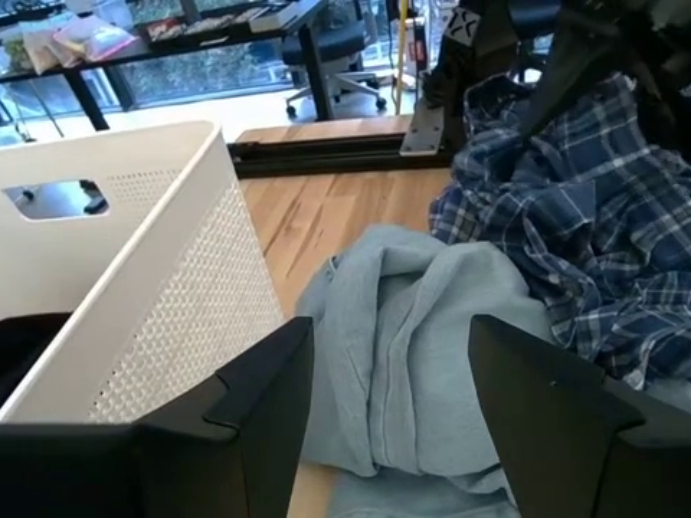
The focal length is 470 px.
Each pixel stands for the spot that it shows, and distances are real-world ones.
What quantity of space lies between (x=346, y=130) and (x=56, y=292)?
0.495 m

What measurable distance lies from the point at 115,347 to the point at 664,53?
338 mm

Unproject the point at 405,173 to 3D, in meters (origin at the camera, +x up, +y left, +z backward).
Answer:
(0.114, -0.079, -0.622)

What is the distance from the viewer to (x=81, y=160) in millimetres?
283

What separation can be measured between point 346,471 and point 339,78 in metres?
2.650

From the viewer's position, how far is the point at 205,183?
0.211 metres

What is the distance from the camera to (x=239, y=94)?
129.54 inches

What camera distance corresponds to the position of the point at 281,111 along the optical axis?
2.980 meters

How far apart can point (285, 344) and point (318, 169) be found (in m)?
0.600

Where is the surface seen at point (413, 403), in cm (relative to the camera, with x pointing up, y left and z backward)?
(-8.6, -4.1, -27.6)

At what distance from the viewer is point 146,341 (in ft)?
0.565

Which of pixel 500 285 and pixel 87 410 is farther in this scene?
pixel 500 285

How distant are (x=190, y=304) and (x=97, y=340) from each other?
0.191ft

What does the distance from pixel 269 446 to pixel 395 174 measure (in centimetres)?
57.5

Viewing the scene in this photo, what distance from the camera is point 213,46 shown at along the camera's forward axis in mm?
1673

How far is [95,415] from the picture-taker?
147mm

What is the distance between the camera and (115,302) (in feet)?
0.507

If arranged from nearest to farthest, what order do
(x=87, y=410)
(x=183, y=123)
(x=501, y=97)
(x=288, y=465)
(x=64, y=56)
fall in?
(x=288, y=465) → (x=87, y=410) → (x=183, y=123) → (x=501, y=97) → (x=64, y=56)

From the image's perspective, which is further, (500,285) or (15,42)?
(15,42)

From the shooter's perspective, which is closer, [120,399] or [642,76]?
[120,399]

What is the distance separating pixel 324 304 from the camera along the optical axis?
0.353 m

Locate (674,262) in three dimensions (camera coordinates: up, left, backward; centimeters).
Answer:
(-0.2, -22.2, -31.4)

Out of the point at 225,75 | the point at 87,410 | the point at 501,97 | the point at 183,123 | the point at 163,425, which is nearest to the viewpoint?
the point at 163,425
